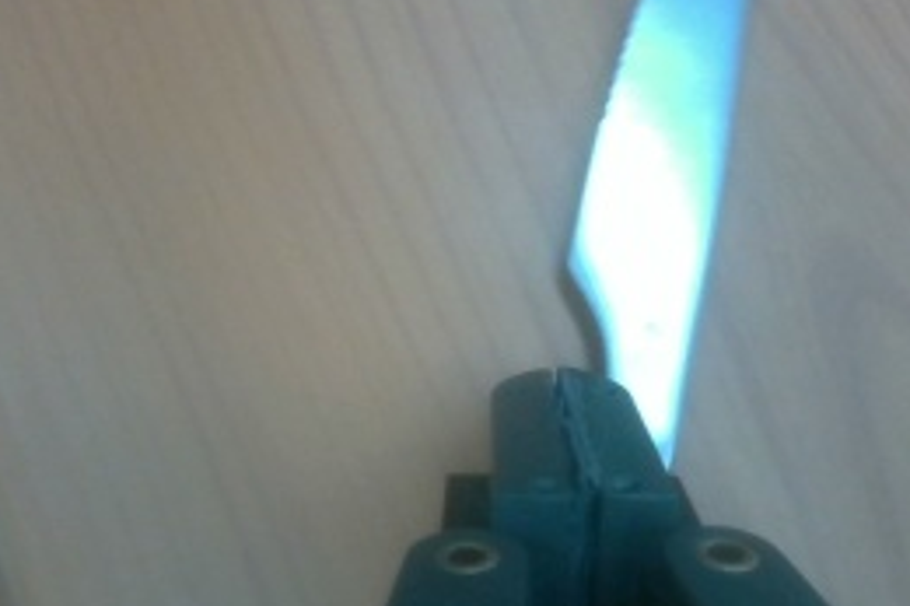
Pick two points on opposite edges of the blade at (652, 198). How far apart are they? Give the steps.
Real size ≈ 2.1 cm
Edges: (587, 186), (714, 211)
Apparent size = √((714 − 587)² + (211 − 186)²) = 129 px
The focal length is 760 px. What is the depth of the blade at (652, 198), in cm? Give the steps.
Distance from the camera = focal length × real size / apparent size = 760 × 2.1 / 129 = 12.4 cm
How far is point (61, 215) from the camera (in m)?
0.119
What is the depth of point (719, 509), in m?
0.119
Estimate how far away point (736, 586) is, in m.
0.065
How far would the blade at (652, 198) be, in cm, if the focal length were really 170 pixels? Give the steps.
Distance from the camera = focal length × real size / apparent size = 170 × 2.1 / 129 = 2.8 cm
